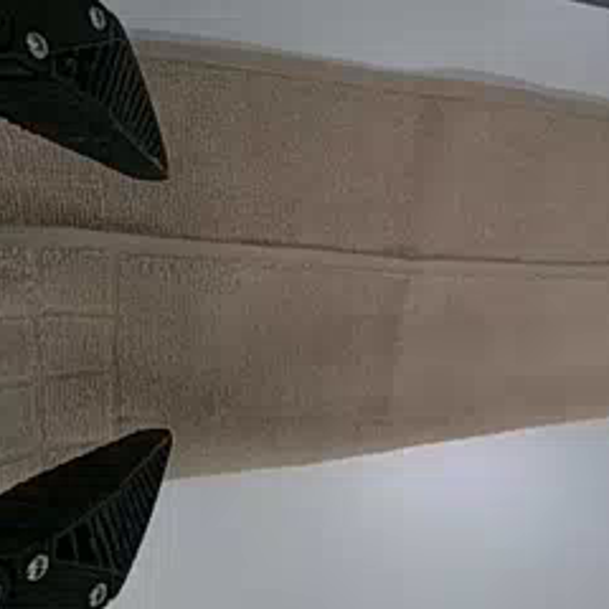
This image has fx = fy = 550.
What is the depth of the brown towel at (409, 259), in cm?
32.5
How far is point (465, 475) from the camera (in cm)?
38.1
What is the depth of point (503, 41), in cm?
29.7
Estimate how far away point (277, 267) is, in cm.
27.5
